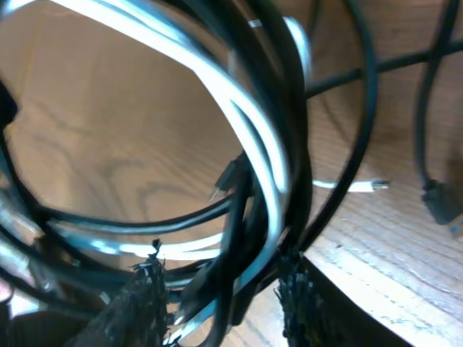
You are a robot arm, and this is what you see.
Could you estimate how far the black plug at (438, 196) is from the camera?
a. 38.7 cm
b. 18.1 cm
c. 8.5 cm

b.

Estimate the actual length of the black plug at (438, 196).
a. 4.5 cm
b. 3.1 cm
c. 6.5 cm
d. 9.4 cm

b.

